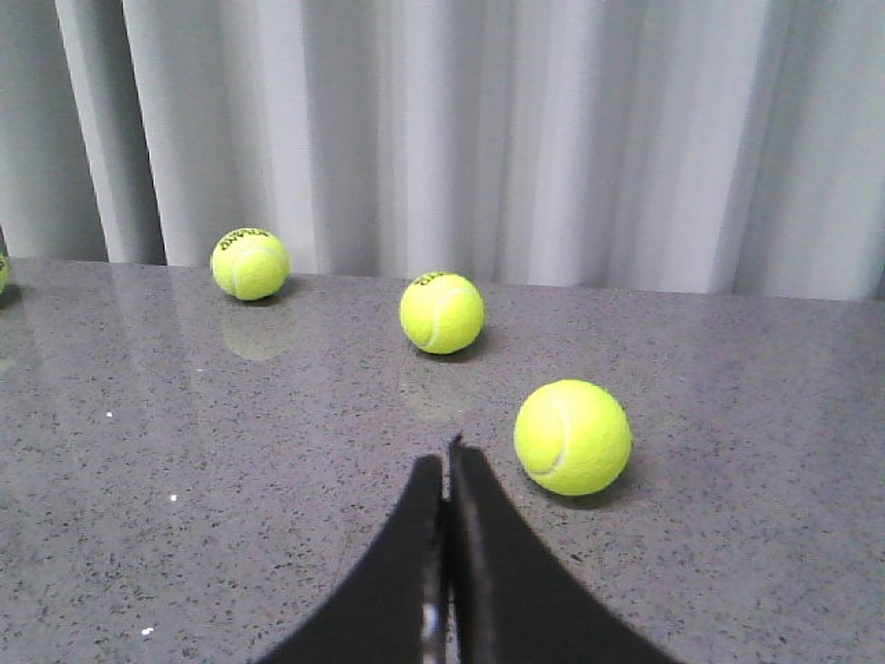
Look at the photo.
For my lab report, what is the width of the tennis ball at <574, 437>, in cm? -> 6.7
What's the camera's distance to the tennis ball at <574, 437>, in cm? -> 37.2
